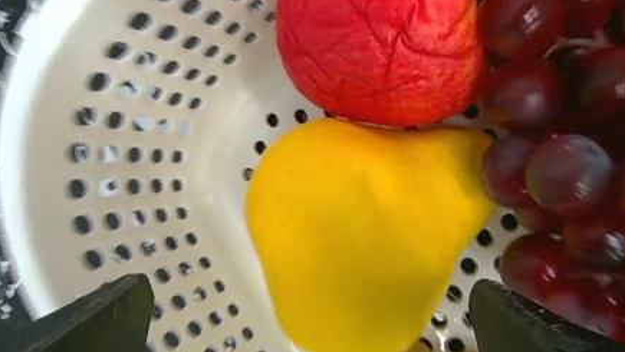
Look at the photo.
- State whether the white basket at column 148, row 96 appears left or right of the gripper. Tell me briefly.
- From what I can see, left.
- Relative to where the hand is now, is the larger yellow pear-shaped fruit left or right? Tell me briefly.
- Right, judging by the image.
- how far till the fingertips are even with the white basket
Tell me briefly.
- About 7.7 cm.
